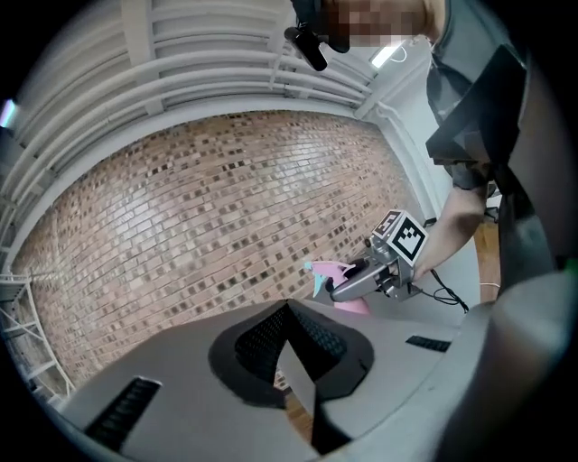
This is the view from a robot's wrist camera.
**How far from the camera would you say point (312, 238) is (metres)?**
1.039 m.

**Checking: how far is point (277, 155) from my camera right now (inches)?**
42.6 in.

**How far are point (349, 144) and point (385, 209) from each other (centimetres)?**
96.4 cm.

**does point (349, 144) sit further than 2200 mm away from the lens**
No.

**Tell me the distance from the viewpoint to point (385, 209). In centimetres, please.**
152.4 cm.

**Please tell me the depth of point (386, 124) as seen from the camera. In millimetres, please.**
2041 mm.

